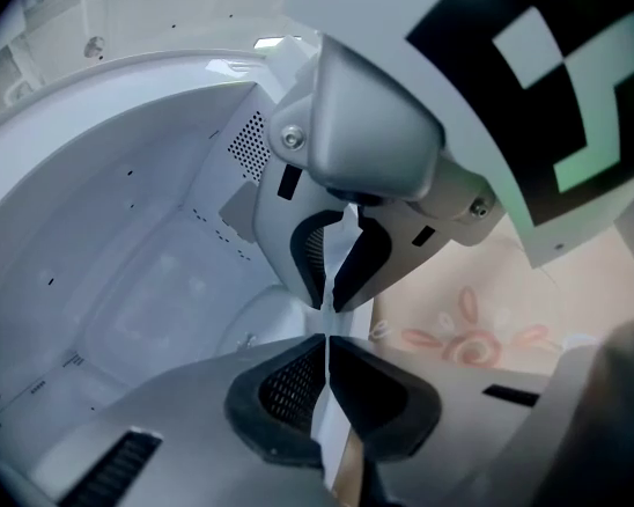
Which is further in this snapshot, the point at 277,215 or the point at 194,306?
the point at 194,306

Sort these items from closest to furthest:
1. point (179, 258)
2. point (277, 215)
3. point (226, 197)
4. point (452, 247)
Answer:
point (277, 215) → point (452, 247) → point (226, 197) → point (179, 258)

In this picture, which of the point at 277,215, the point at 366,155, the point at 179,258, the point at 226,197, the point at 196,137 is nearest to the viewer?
the point at 366,155

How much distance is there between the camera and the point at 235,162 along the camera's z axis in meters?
0.158

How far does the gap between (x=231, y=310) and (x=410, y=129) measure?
11.73 inches

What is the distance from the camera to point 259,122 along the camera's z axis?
0.121 meters

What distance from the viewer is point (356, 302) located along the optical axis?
12.7cm

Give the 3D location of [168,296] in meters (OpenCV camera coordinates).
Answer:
(-0.234, 0.068, 0.225)

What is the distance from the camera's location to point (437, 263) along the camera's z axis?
0.501 feet

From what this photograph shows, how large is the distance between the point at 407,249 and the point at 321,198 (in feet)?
0.191

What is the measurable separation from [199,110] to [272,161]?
0.074 m

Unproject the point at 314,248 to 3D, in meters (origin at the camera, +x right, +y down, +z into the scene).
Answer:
(-0.002, -0.003, 0.115)

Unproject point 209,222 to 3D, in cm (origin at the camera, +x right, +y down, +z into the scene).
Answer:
(-17.1, -4.9, 25.4)

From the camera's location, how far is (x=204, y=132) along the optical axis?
0.115 metres

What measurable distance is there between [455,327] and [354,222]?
0.431 ft

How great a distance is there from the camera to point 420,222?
0.268 ft

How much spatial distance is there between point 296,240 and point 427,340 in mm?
132

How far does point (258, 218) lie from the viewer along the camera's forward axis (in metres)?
0.093

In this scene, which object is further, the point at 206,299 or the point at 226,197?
the point at 206,299

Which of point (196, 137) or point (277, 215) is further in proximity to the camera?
point (196, 137)

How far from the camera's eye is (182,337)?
22.6cm

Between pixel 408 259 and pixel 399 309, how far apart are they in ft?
0.249

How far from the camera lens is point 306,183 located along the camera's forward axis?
0.076 metres
